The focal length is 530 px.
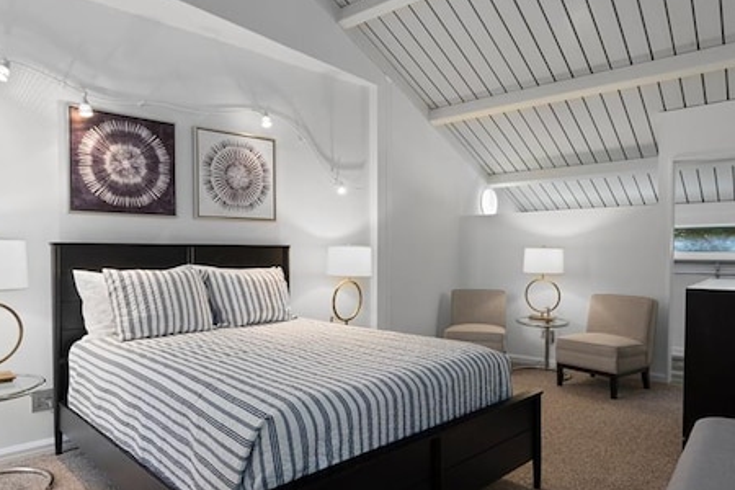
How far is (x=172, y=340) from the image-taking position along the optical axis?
2.86 metres

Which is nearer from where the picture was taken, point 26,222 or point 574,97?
point 26,222

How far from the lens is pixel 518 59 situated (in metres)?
4.74

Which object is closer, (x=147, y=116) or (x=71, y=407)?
(x=71, y=407)

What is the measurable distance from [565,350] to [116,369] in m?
3.47

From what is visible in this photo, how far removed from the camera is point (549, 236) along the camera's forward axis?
5464 mm

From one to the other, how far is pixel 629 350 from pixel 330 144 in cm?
304

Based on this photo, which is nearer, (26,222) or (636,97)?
(26,222)

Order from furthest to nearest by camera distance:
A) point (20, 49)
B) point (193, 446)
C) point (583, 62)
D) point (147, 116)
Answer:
1. point (583, 62)
2. point (147, 116)
3. point (20, 49)
4. point (193, 446)

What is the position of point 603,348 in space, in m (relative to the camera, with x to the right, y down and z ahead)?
(1.87, 0.82, 4.16)

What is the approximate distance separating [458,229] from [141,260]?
371 cm

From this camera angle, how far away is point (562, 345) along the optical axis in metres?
4.46

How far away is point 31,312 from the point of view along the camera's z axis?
3.04 meters

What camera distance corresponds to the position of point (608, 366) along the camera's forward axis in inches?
162

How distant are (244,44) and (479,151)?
10.6 feet

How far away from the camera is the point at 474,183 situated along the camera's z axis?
6.47 meters

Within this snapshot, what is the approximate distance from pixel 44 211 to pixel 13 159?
0.33m

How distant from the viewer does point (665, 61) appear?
426cm

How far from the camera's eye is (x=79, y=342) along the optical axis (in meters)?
3.02

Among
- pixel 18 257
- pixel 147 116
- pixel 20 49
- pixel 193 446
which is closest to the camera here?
pixel 193 446

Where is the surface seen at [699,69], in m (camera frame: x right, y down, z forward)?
(2.58, -1.36, 4.12)

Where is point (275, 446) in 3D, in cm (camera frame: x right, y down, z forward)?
(-28, 62, 162)

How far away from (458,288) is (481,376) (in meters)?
3.68
